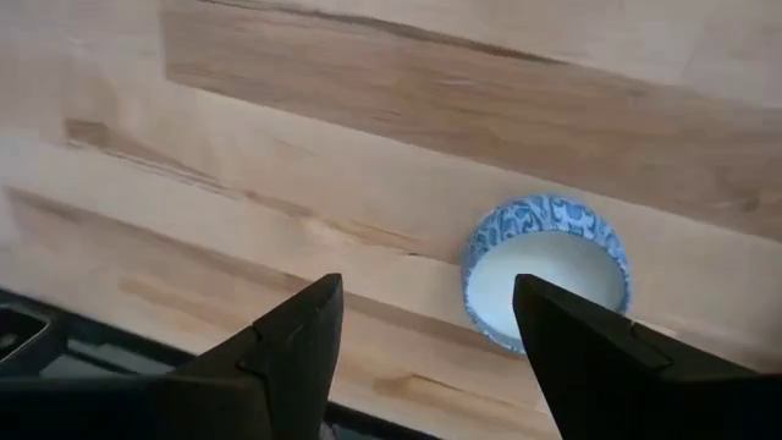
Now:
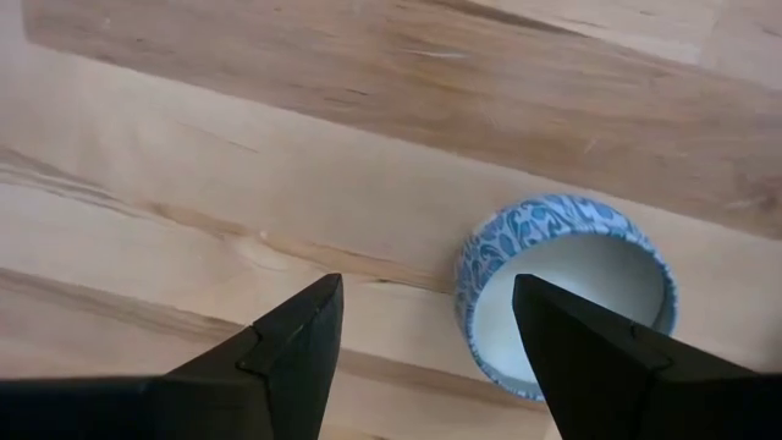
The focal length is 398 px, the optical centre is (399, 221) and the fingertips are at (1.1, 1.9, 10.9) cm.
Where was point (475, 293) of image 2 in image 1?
[468, 271]
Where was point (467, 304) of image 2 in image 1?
[460, 276]
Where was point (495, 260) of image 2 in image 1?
[483, 248]
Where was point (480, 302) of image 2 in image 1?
[472, 278]
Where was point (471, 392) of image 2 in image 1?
[476, 343]
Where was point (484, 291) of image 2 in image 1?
[475, 270]
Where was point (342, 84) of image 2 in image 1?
[381, 107]
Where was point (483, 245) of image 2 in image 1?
[479, 234]
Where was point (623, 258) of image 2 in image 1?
[580, 252]
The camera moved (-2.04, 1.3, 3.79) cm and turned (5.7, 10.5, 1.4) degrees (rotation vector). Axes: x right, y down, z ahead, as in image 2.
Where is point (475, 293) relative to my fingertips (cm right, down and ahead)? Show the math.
In image 1: (468, 271)
Lens distortion: small
With the camera's turn undone = (468, 271) rotated by (-5.7, -10.5, -1.4) degrees = (397, 310)
Parallax in x = 397 − 475 = -78 px
Pixels from centre = 397 − 399 = -2 px
Depth = (focal length × move right − pixels from centre × move ahead) / parallax = (398 × (-2.04) − (-2) × 3.79) / (-78) = (-811.92 − (-7.58)) / (-78) = -804.34 / (-78) = 10.3 cm
Right of the camera = (x − centre x) × depth / focal length = (475 − 399) × 10.3 / 398 = 2.0 cm
Down from the camera = (y − centre y) × depth / focal length = (293 − 221) × 10.3 / 398 = 1.9 cm
Offset = (right, down, depth) − fingertips = (2.0, 1.9, 10.3) − (1.1, 1.9, 10.9) = (0.9, 0.0, -0.6) cm
Between the fingers? yes
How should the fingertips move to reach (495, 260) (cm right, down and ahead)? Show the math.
In image 1: (483, 248)
Lens distortion: small
With the camera's turn undone = (483, 248) rotated by (-5.7, -10.5, -1.4) degrees = (410, 286)
Parallax in x = 410 − 495 = -85 px
Pixels from centre = 410 − 399 = 11 px
Depth = (focal length × move right − pixels from centre × move ahead) / parallax = (398 × (-2.04) − 11 × 3.79) / (-85) = (-811.92 − 41.69) / (-85) = -853.61 / (-85) = 10.0 cm
Right of the camera = (x − centre x) × depth / focal length = (495 − 399) × 10.0 / 398 = 2.4 cm
Down from the camera = (y − centre y) × depth / focal length = (260 − 221) × 10.0 / 398 = 1.0 cm
Offset = (right, down, depth) − fingertips = (2.4, 1.0, 10.0) − (1.1, 1.9, 10.9) = (1.3, -0.9, -0.9) cm
Between the fingers? maybe
